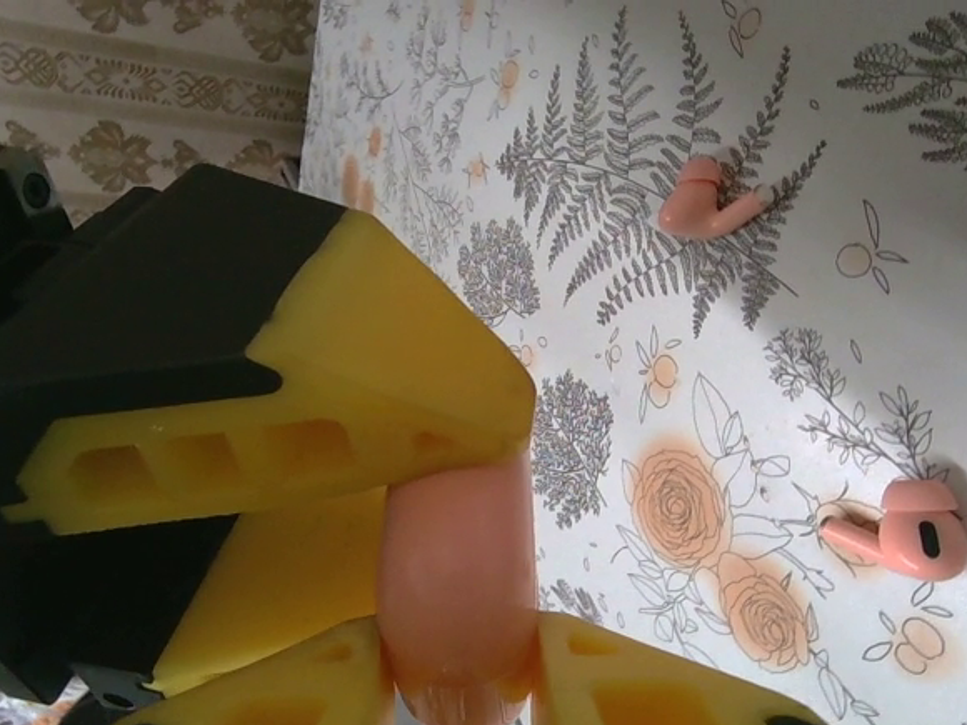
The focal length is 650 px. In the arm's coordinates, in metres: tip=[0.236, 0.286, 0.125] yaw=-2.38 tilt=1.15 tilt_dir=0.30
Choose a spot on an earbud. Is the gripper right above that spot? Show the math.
Earbud: at (689, 215)
Going straight down, the gripper lands at: (876, 553)
Gap right in the image ≈ -0.052 m
Gap up in the image ≈ 0.085 m
Image right, in the arm's axes = (cos(yaw), sin(yaw)) = (cos(-2.38), sin(-2.38)) = (-0.724, -0.690)
Image up, in the arm's axes = (-sin(yaw), cos(yaw)) = (0.690, -0.724)
Move = gap right × image right + gap up × image up = -0.052 × (-0.724, -0.690) + 0.085 × (0.690, -0.724) = (0.096, -0.026) m
Target = tip + move = (0.236, 0.286) + (0.096, -0.026) = (0.332, 0.260) m
Length of the move = √(0.096² + (-0.026)²) = 0.099 m
Lined up (within 0.02 m)? 0.099 ≥ 0.02, so no
